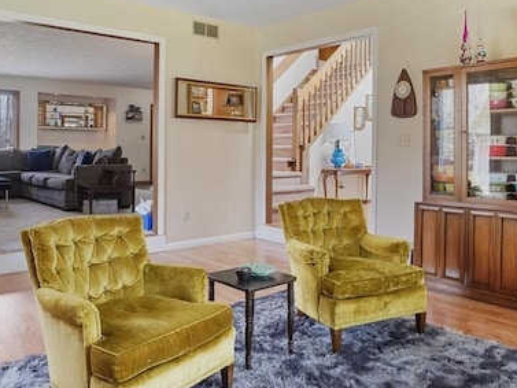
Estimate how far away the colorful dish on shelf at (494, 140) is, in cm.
362.9
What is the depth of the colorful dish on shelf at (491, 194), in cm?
359.4
